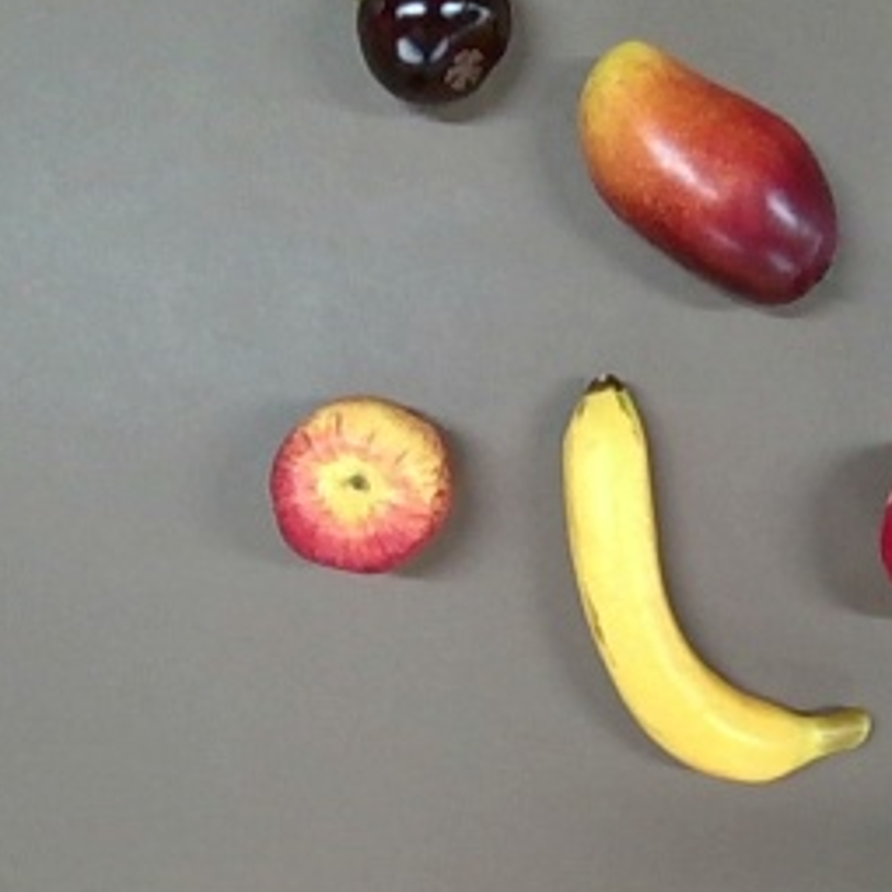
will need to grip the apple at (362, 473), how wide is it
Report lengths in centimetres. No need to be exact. 7 centimetres
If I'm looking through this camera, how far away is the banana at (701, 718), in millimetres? 569 millimetres
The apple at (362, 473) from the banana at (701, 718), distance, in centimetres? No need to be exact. 17 centimetres
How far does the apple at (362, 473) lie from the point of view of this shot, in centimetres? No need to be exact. 53 centimetres
